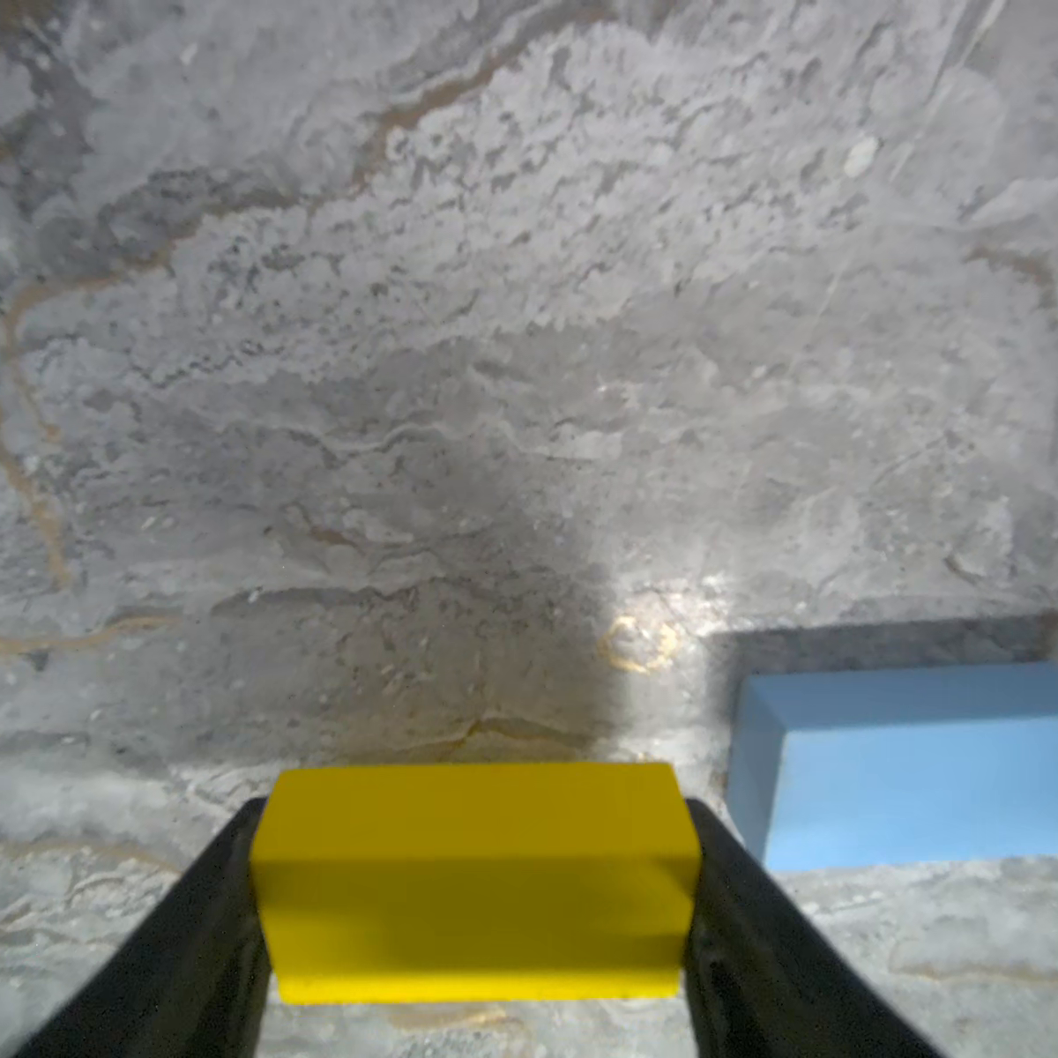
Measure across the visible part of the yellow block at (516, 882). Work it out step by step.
Actual span: about 6.0 cm
Endpoints: (253, 885), (696, 880)
Apparent span = sqrt((696 - 253)^2 + (885 - 880)^2) = 443 px
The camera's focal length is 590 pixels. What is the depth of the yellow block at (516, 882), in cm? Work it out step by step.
Depth = focal length * actual span / apparent span = 590 * 6.0 / 443 = 8.0 cm
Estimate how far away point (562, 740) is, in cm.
11.0
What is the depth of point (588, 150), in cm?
8.3
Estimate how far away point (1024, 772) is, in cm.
10.0
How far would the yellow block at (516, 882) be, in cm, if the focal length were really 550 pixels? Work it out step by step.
Depth = focal length * actual span / apparent span = 550 * 6.0 / 443 = 7.4 cm
